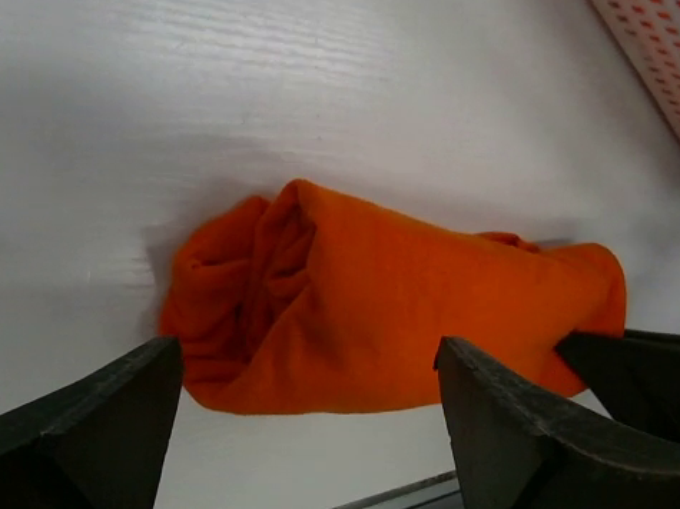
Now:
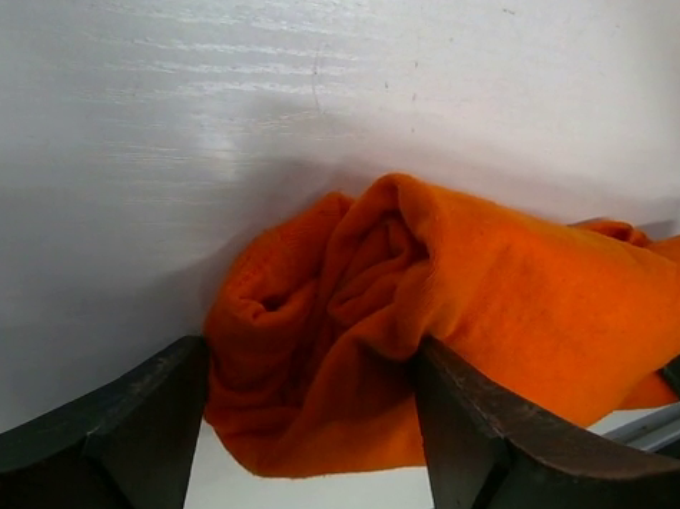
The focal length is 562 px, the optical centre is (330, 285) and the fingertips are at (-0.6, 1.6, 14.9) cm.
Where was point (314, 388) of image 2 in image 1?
[258, 349]
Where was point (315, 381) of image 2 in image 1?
[259, 343]
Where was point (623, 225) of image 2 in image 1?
[512, 235]
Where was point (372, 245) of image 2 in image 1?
[289, 235]
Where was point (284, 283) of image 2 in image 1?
[218, 251]
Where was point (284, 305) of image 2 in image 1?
[218, 266]
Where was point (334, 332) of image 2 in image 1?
[269, 301]
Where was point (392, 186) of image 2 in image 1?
[295, 187]
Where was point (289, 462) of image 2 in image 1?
[235, 402]
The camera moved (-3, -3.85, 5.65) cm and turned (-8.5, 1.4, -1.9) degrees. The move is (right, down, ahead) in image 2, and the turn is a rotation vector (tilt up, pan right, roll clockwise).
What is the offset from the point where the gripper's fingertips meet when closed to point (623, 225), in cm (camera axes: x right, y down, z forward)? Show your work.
Match in image 1: (512, 235)
Lens distortion: small
Without the rotation = (512, 235) rotated by (8.5, -1.4, 1.9) degrees = (504, 156)
Shift in x = 504 - 623 = -119 px
Pixels from centre = 504 - 330 = 174 px
Depth = (focal length · move right - pixels from centre · move ahead) / shift = (562 · (-3) - 174 · 5.65) / (-119) = (-1686 - 983.1) / (-119) = -2669.1 / (-119) = 22.4 cm
Right of the camera = (x - centre x) · depth / focal length = (623 - 330) · 22.4 / 562 = 11.7 cm
Down from the camera = (y - centre y) · depth / focal length = (225 - 285) · 22.4 / 562 = -2.4 cm
From the fingertips = (right, down, depth) - fingertips = (11.7, -2.4, 22.4) - (-0.6, 1.6, 14.9) = (12.3, -4.0, 7.5) cm
Between the fingers? no
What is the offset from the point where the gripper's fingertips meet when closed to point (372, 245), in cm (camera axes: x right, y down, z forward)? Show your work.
Match in image 1: (289, 235)
Lens distortion: small
Without the rotation = (289, 235) rotated by (8.5, -1.4, 1.9) degrees = (277, 147)
Shift in y = 147 - 245 = -98 px
Pixels from centre = 147 - 285 = -138 px
Depth = (focal length · move down - pixels from centre · move ahead) / shift = (562 · (-3.85) - (-138) · 5.65) / (-98) = (-2163.7 - (-779.7)) / (-98) = -1384 / (-98) = 14.1 cm
Right of the camera = (x - centre x) · depth / focal length = (372 - 330) · 14.1 / 562 = 1.1 cm
Down from the camera = (y - centre y) · depth / focal length = (245 - 285) · 14.1 / 562 = -1.0 cm
From the fingertips = (right, down, depth) - fingertips = (1.1, -1.0, 14.1) - (-0.6, 1.6, 14.9) = (1.7, -2.6, -0.8) cm
Between the fingers? no
